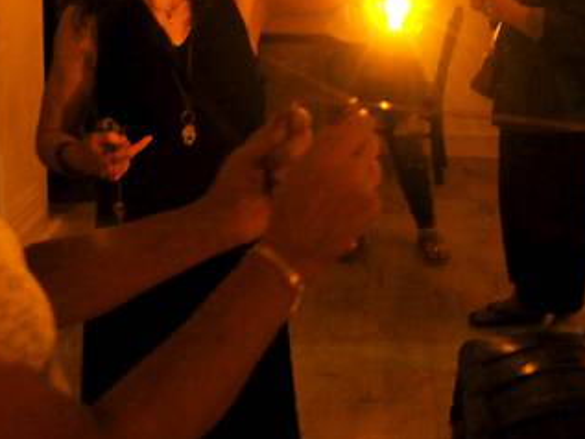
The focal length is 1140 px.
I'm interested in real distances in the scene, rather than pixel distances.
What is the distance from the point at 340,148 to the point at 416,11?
1115 millimetres

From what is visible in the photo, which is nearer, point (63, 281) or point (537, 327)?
point (63, 281)

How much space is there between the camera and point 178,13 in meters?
2.16

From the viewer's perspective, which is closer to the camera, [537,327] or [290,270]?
[290,270]

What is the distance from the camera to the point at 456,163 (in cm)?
630

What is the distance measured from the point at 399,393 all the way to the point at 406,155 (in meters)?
1.47

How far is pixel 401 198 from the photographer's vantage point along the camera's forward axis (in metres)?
5.68

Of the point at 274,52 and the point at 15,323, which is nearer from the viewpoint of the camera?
the point at 15,323

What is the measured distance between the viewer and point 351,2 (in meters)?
2.16

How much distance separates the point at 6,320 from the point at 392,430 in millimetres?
2526

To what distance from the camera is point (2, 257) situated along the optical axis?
37.1 inches

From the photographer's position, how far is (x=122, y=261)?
1.31 metres

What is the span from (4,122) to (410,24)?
98.9 inches

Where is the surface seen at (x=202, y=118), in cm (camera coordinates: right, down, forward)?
(-17, -19, 216)

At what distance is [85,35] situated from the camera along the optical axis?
2162mm

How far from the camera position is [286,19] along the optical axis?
2.60 meters

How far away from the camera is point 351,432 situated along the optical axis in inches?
131

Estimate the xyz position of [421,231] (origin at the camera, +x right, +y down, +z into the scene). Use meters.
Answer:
(0.52, 0.05, 4.72)

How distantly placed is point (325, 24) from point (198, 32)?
0.48 metres

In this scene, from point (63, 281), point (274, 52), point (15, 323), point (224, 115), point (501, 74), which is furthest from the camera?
point (274, 52)

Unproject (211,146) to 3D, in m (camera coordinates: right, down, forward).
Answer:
(-0.15, -0.14, 2.16)

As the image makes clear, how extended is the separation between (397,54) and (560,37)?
57.9 inches

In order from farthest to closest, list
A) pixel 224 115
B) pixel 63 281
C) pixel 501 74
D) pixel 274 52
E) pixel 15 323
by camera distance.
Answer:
pixel 274 52
pixel 501 74
pixel 224 115
pixel 63 281
pixel 15 323
